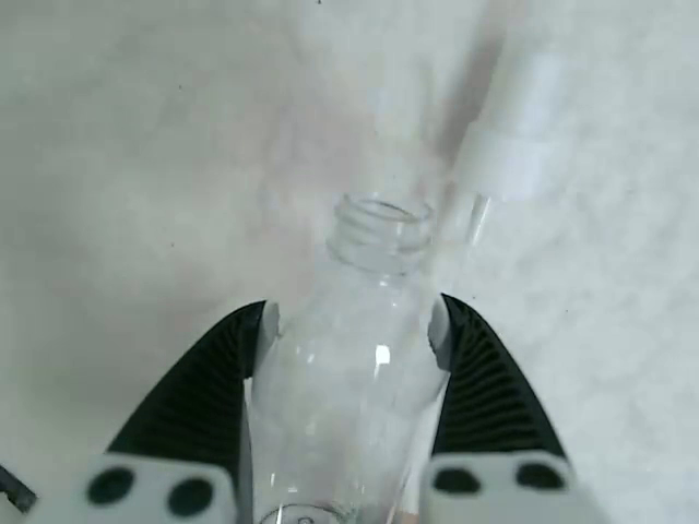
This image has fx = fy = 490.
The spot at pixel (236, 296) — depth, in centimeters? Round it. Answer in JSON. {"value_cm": 19}
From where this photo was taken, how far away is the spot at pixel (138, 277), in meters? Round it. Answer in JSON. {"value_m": 0.19}
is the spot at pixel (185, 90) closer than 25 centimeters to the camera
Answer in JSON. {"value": true}
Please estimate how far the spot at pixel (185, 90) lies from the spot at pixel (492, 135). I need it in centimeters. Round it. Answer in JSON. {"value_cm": 10}
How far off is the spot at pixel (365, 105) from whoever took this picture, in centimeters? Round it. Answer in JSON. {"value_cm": 16}
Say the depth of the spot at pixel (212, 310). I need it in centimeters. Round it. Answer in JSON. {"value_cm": 19}
